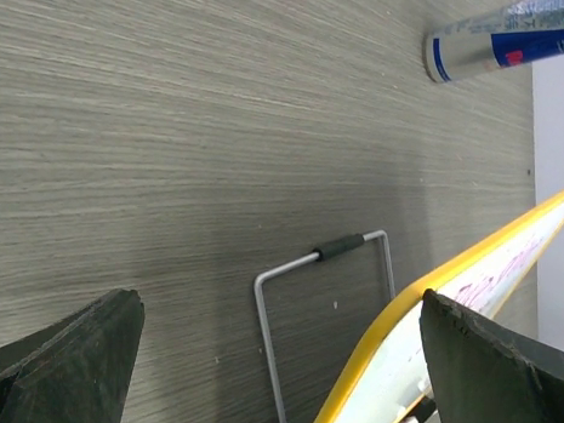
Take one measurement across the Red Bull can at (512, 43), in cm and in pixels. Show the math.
Physical size ≈ 5.4 cm
Endpoints: (501, 8), (519, 65)
Apparent size = √((519 - 501)² + (65 - 8)²) = 60 px
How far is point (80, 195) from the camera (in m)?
0.216
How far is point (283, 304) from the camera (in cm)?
31.3
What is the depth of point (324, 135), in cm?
34.7
